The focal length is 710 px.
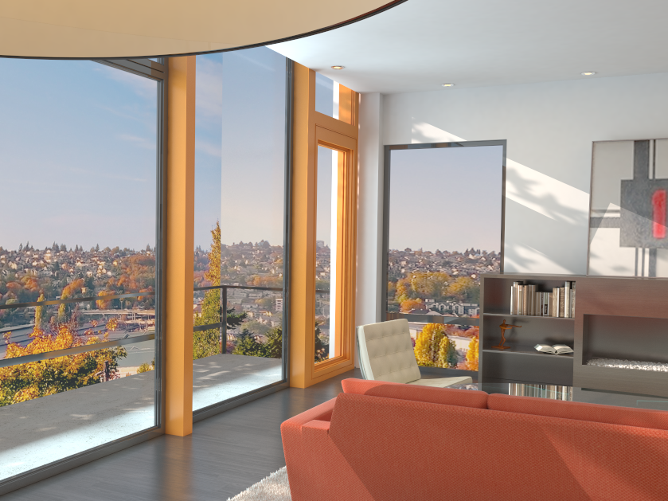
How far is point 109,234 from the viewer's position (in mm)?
4741

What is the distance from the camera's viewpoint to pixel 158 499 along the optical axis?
155 inches

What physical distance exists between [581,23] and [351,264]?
362 cm

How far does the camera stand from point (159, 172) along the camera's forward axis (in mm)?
5188

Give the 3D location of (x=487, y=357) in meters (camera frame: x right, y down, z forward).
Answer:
(1.57, 1.09, 7.20)

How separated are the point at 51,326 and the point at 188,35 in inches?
164

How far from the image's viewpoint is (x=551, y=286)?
7220 millimetres

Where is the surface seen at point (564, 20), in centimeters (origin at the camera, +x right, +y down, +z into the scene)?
(173, -173, 535)

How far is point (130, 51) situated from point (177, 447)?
4745mm

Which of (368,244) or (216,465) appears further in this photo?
(368,244)

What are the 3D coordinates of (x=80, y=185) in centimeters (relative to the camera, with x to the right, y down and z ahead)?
(-162, -41, 449)

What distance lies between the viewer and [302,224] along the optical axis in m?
6.97

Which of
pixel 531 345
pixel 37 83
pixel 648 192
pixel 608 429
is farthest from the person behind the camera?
pixel 531 345

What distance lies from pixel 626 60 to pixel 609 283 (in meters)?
2.03

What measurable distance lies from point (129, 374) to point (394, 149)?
435cm

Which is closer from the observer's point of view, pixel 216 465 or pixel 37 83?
pixel 37 83

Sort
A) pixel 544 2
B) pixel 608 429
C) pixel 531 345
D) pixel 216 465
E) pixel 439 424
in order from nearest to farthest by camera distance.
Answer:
1. pixel 608 429
2. pixel 439 424
3. pixel 216 465
4. pixel 544 2
5. pixel 531 345

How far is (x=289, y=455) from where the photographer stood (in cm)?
322

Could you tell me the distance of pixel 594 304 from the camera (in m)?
6.55

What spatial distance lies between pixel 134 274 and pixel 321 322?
2922 millimetres

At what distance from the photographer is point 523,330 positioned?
24.1ft

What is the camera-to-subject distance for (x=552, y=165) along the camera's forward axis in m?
7.36

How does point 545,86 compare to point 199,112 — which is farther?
point 545,86
